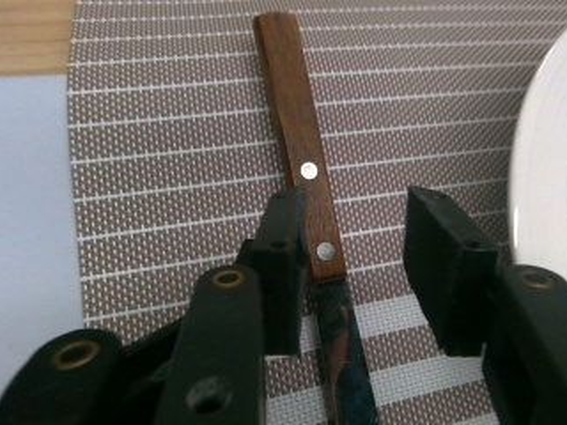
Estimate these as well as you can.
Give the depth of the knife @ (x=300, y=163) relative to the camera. Roughly 0.135 metres
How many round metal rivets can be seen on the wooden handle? Two rivets
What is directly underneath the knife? A woven, striped placemat
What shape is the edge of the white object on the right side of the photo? Its visible edge is a smooth curve, as if it were round.
